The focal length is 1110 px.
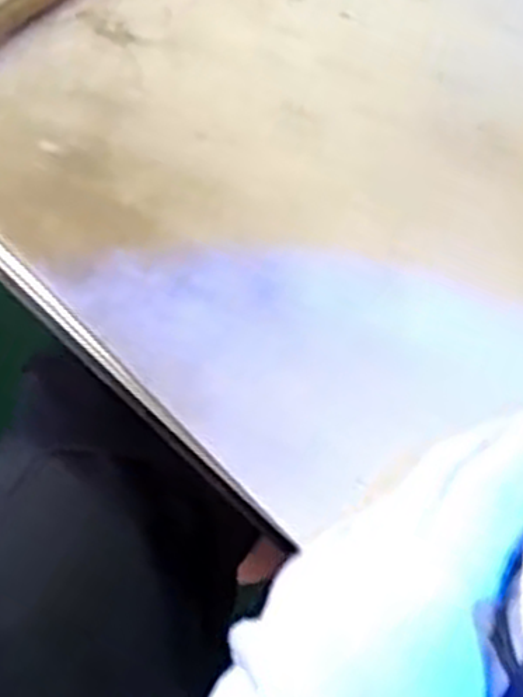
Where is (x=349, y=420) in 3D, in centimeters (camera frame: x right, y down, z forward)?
(3.3, 2.7, 41.7)

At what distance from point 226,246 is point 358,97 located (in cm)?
8.1

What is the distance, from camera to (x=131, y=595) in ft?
1.790

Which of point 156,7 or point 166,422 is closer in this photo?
point 166,422

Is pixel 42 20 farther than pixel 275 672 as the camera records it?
Yes

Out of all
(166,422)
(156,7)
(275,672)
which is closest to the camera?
(275,672)

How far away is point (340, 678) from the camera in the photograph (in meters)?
0.315

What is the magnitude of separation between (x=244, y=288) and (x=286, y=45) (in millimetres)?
104

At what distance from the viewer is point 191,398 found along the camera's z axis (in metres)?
0.409

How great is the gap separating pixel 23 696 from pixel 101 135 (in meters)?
0.270

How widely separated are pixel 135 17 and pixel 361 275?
141 millimetres

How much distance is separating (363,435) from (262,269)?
0.073 meters

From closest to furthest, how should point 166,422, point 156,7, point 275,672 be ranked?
point 275,672, point 166,422, point 156,7

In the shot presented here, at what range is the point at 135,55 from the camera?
1.456 feet

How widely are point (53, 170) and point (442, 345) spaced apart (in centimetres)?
16.5

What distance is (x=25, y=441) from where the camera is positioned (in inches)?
22.51

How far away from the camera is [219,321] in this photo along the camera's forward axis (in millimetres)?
417

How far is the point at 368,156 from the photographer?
1.418 ft

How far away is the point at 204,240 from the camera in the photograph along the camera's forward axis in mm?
424

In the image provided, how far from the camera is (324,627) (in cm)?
33.0

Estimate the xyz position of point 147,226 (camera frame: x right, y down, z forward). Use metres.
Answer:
(-0.044, -0.047, 0.426)

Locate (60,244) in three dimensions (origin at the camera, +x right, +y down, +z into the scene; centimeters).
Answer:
(-7.6, -4.0, 42.3)
